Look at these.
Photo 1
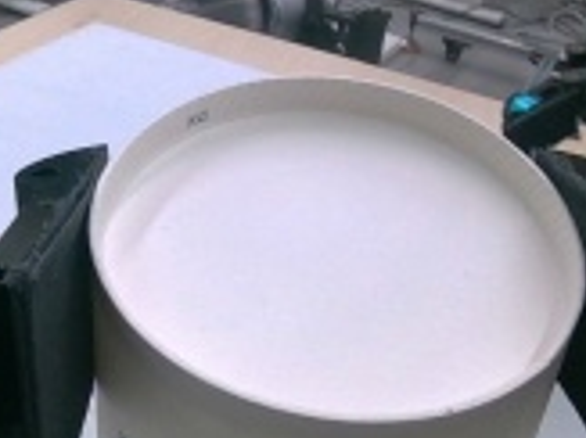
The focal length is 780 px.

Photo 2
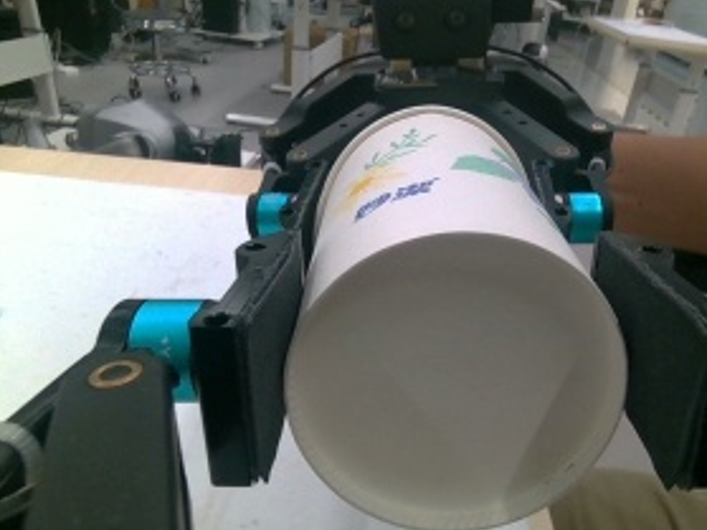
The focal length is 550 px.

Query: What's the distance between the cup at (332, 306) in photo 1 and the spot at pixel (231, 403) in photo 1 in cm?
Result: 1.6
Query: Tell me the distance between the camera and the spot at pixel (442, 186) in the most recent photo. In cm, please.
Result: 9.2
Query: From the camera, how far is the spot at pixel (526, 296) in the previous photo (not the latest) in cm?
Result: 8.1
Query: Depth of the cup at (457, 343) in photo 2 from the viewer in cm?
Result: 8.2
